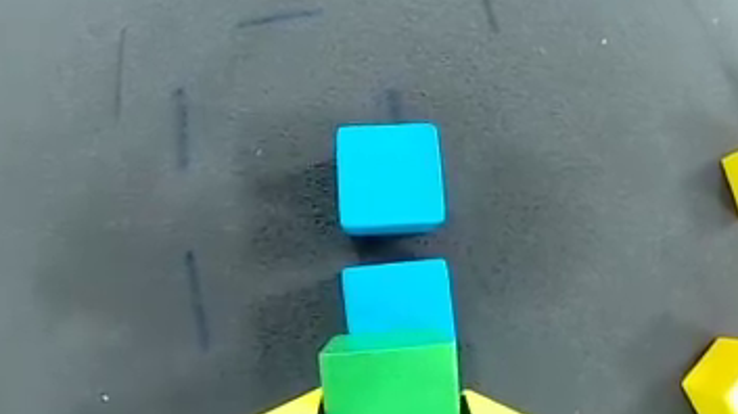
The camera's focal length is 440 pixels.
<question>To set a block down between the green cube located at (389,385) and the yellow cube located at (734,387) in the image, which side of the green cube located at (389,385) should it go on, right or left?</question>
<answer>Right.</answer>
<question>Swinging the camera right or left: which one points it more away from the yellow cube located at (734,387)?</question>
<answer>Left.</answer>
